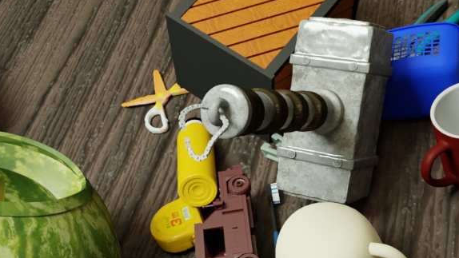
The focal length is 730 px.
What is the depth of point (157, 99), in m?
0.979
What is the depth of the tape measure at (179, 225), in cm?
81.1
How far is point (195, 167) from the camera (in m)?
0.829
